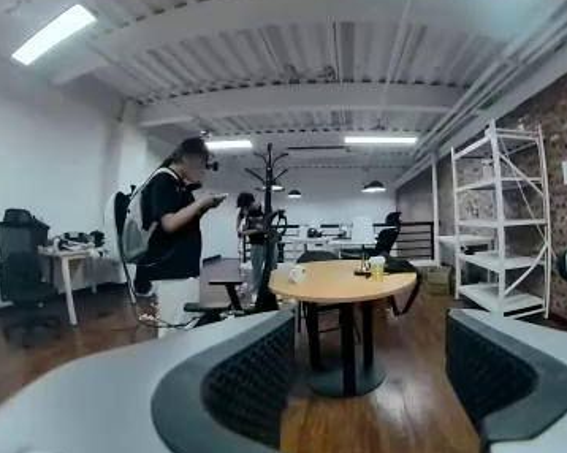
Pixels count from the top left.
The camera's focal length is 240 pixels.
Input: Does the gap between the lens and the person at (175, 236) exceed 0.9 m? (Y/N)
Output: Y
